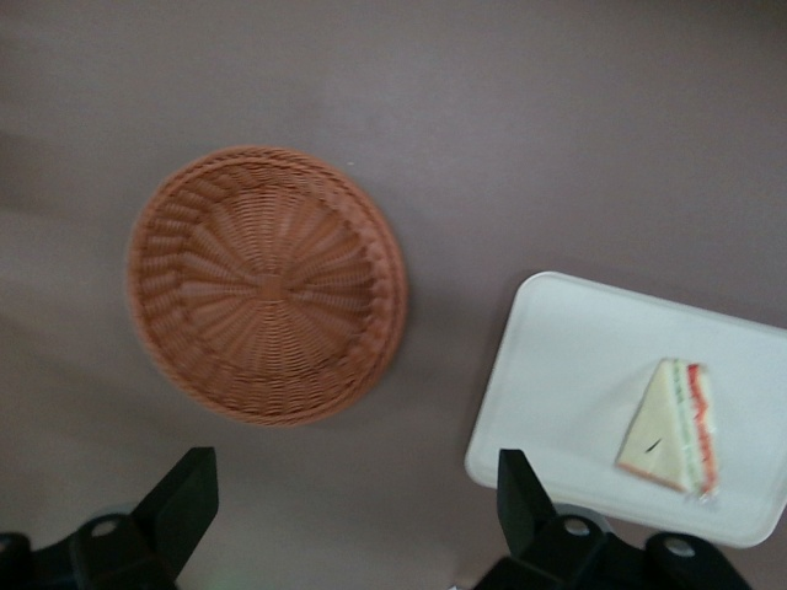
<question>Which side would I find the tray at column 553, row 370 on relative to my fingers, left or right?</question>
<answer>right</answer>
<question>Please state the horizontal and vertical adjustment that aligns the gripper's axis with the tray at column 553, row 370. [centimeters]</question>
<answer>right 19.5 centimeters; down 9.0 centimeters</answer>
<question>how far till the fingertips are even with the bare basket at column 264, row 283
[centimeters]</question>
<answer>37.5 centimeters</answer>
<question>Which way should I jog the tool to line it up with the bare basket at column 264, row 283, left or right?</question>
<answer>left</answer>
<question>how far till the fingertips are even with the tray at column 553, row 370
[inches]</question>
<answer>14.7 inches</answer>
